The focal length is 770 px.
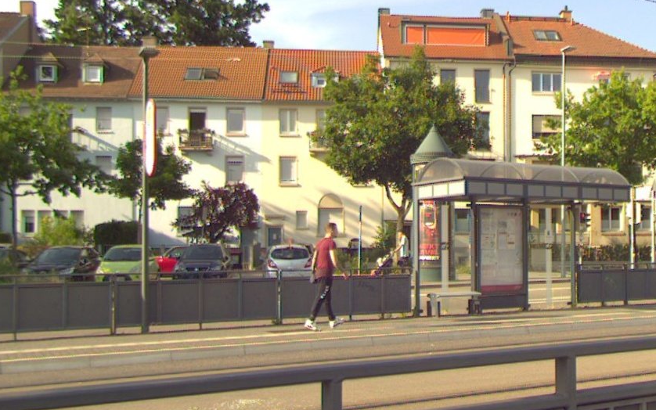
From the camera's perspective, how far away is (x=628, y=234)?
129ft

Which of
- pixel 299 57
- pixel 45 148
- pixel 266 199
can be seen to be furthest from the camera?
pixel 299 57

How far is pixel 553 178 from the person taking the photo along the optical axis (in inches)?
582

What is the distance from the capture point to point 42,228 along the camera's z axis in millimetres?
46784

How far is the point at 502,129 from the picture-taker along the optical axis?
48739mm

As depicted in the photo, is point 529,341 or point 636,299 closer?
point 529,341

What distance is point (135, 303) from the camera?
13113 mm

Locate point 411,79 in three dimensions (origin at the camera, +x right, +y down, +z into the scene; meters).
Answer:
(4.23, -6.01, 38.37)

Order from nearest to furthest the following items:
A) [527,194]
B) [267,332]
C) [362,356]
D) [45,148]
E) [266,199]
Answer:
[362,356]
[267,332]
[527,194]
[45,148]
[266,199]

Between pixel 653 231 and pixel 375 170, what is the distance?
64.4 ft

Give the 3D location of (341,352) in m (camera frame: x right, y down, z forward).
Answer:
(0.21, 1.97, 10.74)

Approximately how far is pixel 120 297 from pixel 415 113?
79.2ft

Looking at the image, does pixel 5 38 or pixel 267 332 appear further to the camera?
pixel 5 38

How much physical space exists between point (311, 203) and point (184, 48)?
13.6 m

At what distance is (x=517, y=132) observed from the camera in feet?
160

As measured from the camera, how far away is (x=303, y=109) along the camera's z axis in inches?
1931

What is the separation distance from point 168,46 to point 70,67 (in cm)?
629

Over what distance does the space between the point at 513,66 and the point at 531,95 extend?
7.16 ft

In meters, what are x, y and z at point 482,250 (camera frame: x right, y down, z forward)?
(3.30, 0.94, 16.08)

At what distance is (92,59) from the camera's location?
164ft

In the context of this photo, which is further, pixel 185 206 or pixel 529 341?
pixel 185 206

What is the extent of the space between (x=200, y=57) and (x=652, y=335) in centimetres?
4397

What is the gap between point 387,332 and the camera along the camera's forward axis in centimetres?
1185
